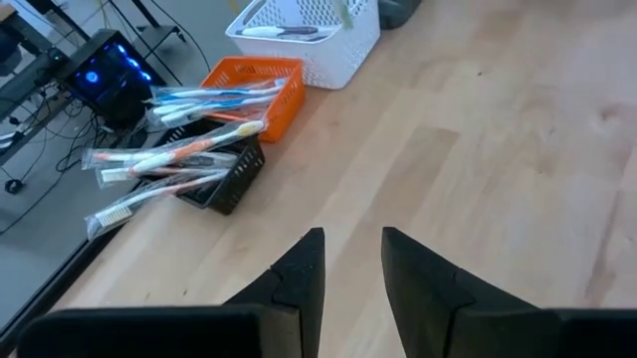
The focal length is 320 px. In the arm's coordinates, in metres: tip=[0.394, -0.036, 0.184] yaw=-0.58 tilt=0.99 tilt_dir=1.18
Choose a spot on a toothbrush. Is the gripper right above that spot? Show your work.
Toothbrush: at (251, 127)
Going straight down, the gripper lands at: (397, 337)
Gap right in the picture ~ -0.130 m
Gap up in the picture ~ 0.211 m
Picture right, in the arm's axes = (cos(yaw), sin(yaw)) = (cos(-0.58), sin(-0.58)) = (0.836, -0.548)
Picture up, in the arm's axes = (-sin(yaw), cos(yaw)) = (0.548, 0.836)
Move = gap right * picture right + gap up * picture up = -0.130 * (0.836, -0.548) + 0.211 * (0.548, 0.836) = (0.007, 0.248) m
Goal = tip + move = (0.394, -0.036) + (0.007, 0.248) = (0.401, 0.212) m
Length of the move = sqrt(0.007**2 + 0.248**2) = 0.248 m
Lined up (within 0.02 m)? 0.248 >= 0.02, so no
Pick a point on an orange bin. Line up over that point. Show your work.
Orange bin: at (242, 70)
Going straight down, the gripper lands at: (397, 337)
Gap right in the picture ~ -0.184 m
Gap up in the picture ~ 0.377 m
Picture right, in the arm's axes = (cos(yaw), sin(yaw)) = (cos(-0.58), sin(-0.58)) = (0.836, -0.548)
Picture up, in the arm's axes = (-sin(yaw), cos(yaw)) = (0.548, 0.836)
Move = gap right * picture right + gap up * picture up = -0.184 * (0.836, -0.548) + 0.377 * (0.548, 0.836) = (0.053, 0.416) m
Goal = tip + move = (0.394, -0.036) + (0.053, 0.416) = (0.447, 0.380) m
Length of the move = sqrt(0.053**2 + 0.416**2) = 0.419 m
Lined up before moving (within 0.02 m)? 0.419 >= 0.02, so no
